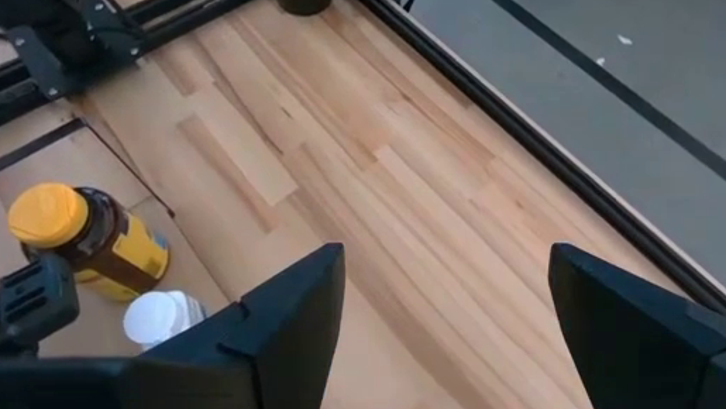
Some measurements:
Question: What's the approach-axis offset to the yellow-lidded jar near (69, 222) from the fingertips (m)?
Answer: ~0.206 metres.

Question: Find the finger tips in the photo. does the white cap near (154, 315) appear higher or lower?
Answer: Lower.

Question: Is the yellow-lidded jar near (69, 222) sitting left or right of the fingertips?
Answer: Left.

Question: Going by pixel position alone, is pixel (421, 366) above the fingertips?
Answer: Nope.

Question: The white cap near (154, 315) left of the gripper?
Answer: Yep.

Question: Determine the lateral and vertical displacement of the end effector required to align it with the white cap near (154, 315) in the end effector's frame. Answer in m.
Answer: Left 0.209 metres and down 0.165 metres.

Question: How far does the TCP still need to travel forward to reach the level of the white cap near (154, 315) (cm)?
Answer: ~19.9 centimetres.

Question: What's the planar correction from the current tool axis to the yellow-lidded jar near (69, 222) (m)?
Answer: Left 0.260 metres and down 0.089 metres.

